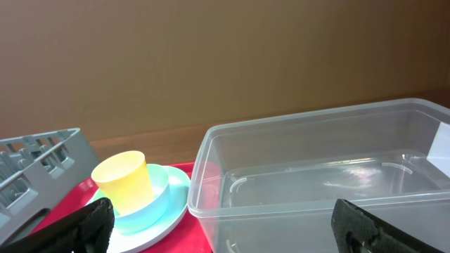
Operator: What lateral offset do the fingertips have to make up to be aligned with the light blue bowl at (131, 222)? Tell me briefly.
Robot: About 127 mm to the left, I think.
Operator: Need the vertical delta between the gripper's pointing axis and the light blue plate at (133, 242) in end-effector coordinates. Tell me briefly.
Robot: About 205 mm down.
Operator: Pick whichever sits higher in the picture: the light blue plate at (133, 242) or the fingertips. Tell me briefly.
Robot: The fingertips are higher in the picture.
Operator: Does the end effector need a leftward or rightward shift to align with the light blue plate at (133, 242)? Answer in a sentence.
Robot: That's left.
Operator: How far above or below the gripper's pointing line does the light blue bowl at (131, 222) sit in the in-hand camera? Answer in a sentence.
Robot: Nudge it 180 mm down.
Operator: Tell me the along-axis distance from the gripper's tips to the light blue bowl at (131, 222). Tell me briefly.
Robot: About 157 mm, forward only.
